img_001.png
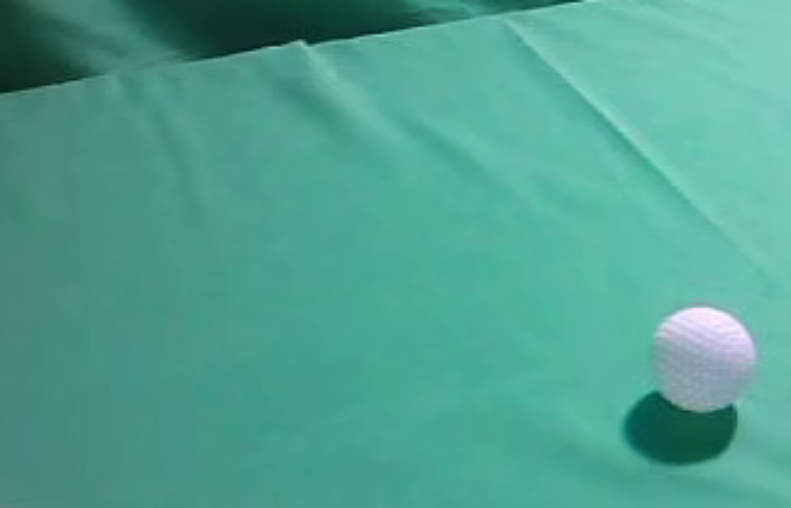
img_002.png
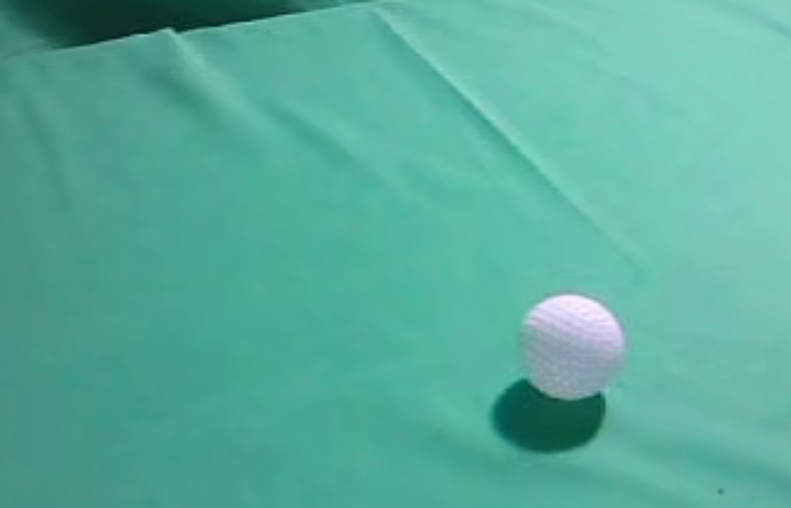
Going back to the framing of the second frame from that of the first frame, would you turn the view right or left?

Right.

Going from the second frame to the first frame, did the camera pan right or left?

Left.

